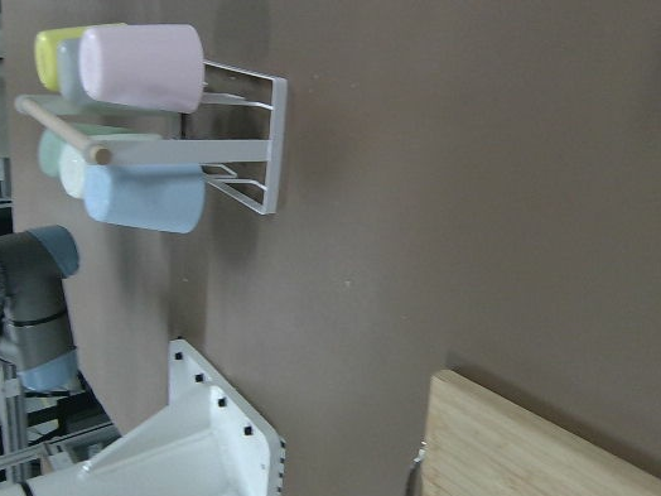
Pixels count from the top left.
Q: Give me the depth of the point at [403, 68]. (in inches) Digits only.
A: 16.6
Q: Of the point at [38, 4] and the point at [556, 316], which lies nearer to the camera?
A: point at [556, 316]
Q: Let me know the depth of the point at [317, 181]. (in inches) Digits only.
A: 20.5
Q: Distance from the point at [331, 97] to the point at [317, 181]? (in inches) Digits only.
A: 2.9
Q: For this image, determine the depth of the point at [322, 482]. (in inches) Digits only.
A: 22.9
